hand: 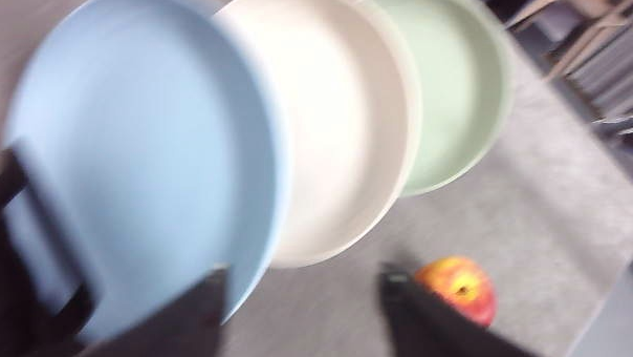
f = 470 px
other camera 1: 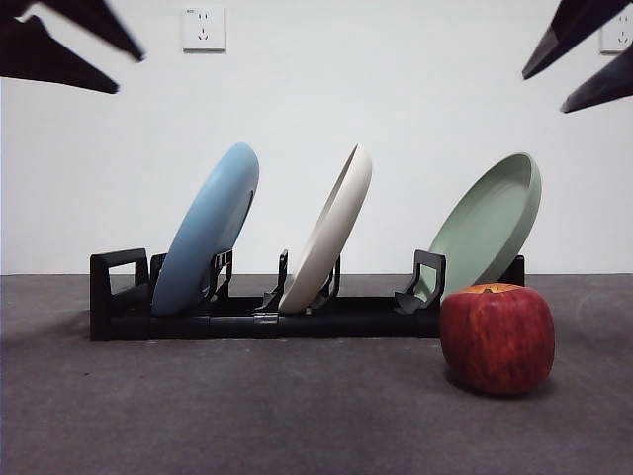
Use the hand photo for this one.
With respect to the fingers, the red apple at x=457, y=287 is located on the right.
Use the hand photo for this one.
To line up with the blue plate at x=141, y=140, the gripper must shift left.
